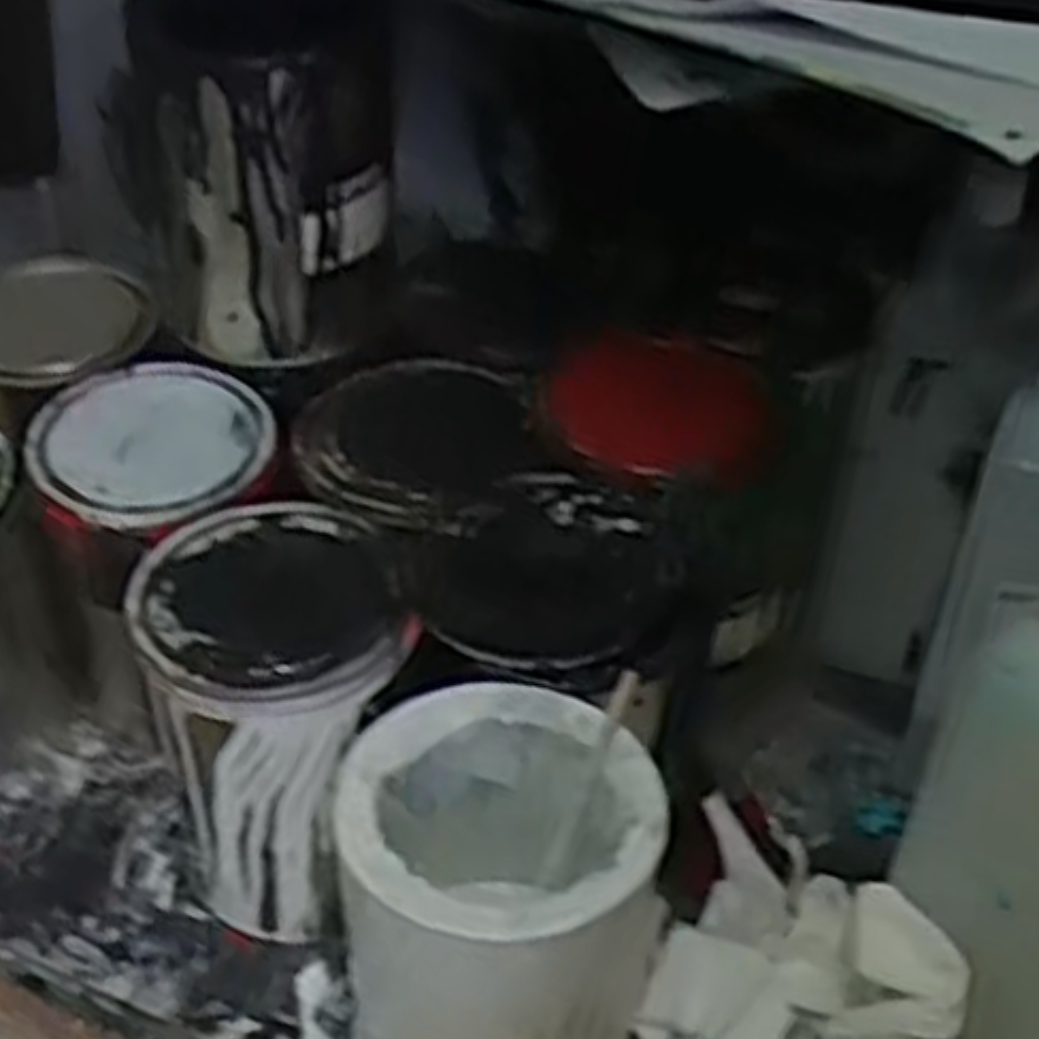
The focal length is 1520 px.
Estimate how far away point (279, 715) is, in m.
0.58
